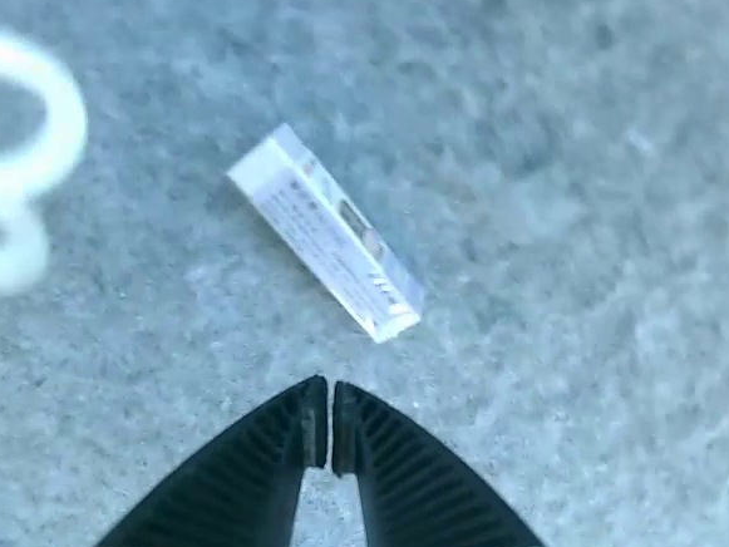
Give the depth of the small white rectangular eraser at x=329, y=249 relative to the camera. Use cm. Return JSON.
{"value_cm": 14.5}
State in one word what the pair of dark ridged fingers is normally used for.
Gripping
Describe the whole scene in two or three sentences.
A small white rectangular item with printed text lies diagonally on a mottled blue-grey surface. A blurry white ring-shaped object is partly visible at the left edge. Two dark, ridged gripper fingers reach in from the bottom.
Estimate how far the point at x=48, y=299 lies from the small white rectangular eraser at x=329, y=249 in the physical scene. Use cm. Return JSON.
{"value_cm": 9.2}
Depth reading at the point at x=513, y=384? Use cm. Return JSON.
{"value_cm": 17.8}
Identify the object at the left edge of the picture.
It is a blurry white object with a ring shape, only partly in view.
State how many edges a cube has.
A cube has 12 edges.
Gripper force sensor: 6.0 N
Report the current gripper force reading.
The gripper force reading is 6.0 N.
